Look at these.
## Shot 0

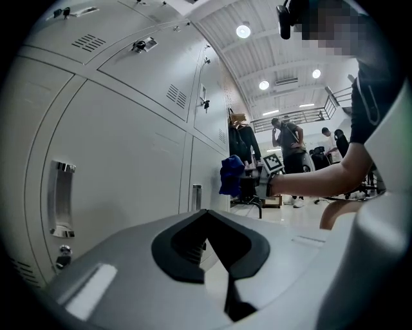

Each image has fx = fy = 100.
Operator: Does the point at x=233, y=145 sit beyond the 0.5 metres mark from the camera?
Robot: Yes
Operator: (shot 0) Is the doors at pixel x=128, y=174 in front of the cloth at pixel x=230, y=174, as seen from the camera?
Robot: Yes
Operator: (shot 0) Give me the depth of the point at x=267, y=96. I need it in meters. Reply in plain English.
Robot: From the lens, the point at x=267, y=96 is about 3.689 metres away.
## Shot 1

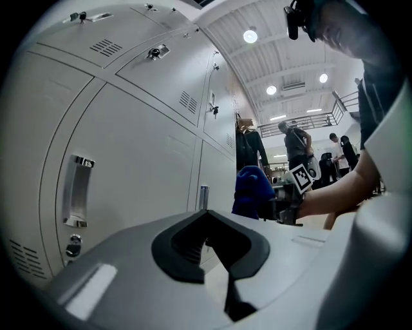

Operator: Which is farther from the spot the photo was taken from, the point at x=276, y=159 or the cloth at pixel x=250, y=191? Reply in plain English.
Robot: From the camera's viewpoint, the farther of the point at x=276, y=159 and the cloth at pixel x=250, y=191 is the point at x=276, y=159.
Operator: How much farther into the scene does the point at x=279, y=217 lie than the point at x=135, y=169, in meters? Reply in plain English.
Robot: In this image, the point at x=279, y=217 is behind the point at x=135, y=169 by roughly 0.041 metres.
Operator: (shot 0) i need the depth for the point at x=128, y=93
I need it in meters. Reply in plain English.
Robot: The camera depth at the point at x=128, y=93 is 0.142 metres.
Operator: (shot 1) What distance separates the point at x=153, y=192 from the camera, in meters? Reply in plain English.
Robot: From the lens, the point at x=153, y=192 is about 0.176 metres away.
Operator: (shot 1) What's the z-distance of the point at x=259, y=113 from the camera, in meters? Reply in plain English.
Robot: The distance between the camera and the point at x=259, y=113 comes out to 4.336 metres.
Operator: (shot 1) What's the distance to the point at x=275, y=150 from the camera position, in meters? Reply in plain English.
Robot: The range from the camera to the point at x=275, y=150 is 4.213 metres.
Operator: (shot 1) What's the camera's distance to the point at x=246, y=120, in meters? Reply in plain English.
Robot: From where the picture was taken, the point at x=246, y=120 is about 1.386 metres away.
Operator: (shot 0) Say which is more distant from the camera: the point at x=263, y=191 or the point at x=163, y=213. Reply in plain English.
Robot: As for the point at x=263, y=191 and the point at x=163, y=213, the farther away is the point at x=263, y=191.
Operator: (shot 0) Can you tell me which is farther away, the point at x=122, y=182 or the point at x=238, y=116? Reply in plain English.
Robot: Of the point at x=122, y=182 and the point at x=238, y=116, the one with the larger depth is the point at x=238, y=116.
